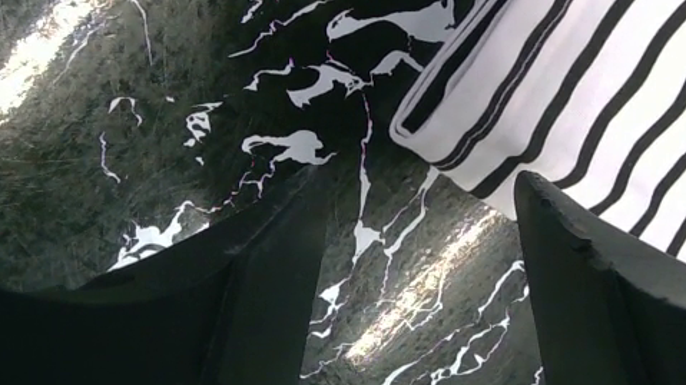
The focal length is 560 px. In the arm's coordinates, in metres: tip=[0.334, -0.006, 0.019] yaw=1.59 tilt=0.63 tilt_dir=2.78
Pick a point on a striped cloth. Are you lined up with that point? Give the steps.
Striped cloth: at (670, 57)
Spot straight below the gripper: (411, 169)
Offset right in the image ≈ 0.082 m
Offset up in the image ≈ 0.029 m
Image right, in the arm's axes = (cos(yaw), sin(yaw)) = (cos(1.59), sin(1.59)) = (-0.019, 1.000)
Image up, in the arm's axes = (-sin(yaw), cos(yaw)) = (-1.000, -0.019)
Move = offset right * image right + offset up * image up = 0.082 * (-0.019, 1.000) + 0.029 * (-1.000, -0.019) = (-0.031, 0.081) m
New position = tip + move = (0.334, -0.006) + (-0.031, 0.081) = (0.303, 0.075) m
Length of the move = sqrt((-0.031)^2 + 0.081^2) = 0.087 m
Lined up (within 0.02 m)? 0.087 >= 0.02, so no
